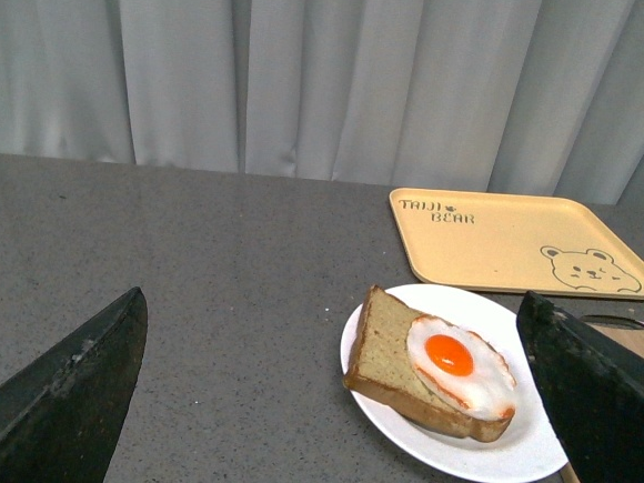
Euclidean distance to the slice at (381, 374) from fingertips ... 28.5 centimetres
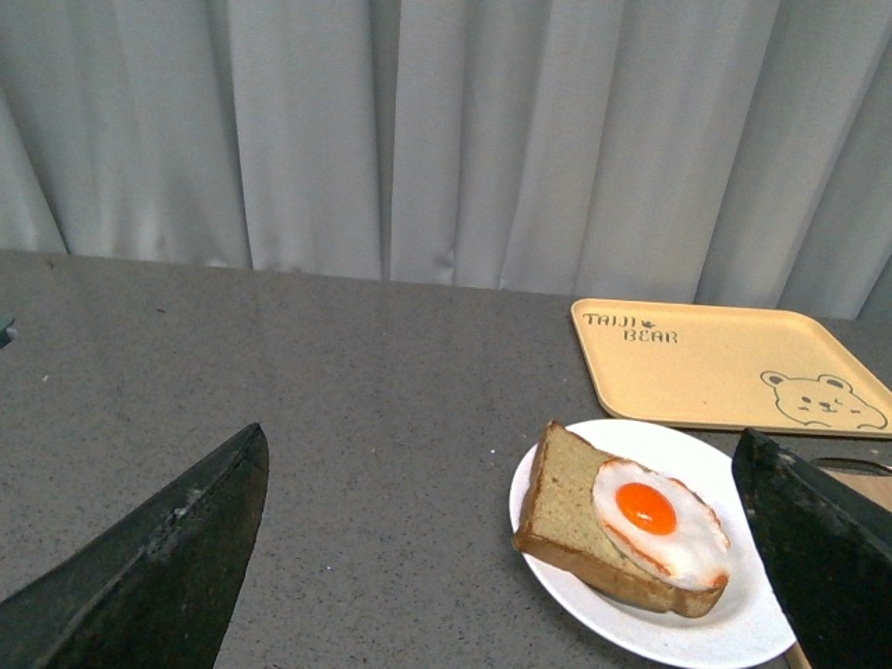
Euclidean distance to the egg at (651, 516) from fingertips ... 32.0 centimetres
